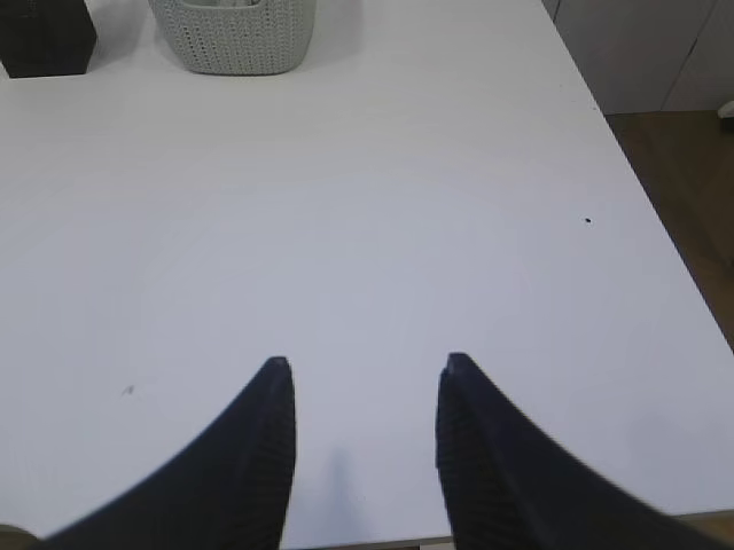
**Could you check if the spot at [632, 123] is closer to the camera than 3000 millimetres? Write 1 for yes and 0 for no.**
1

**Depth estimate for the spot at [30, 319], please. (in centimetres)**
approx. 37.8 centimetres

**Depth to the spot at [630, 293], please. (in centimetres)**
approx. 39.9 centimetres

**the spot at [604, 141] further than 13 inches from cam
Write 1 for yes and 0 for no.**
1

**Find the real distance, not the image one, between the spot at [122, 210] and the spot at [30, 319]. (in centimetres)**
approx. 10.4 centimetres

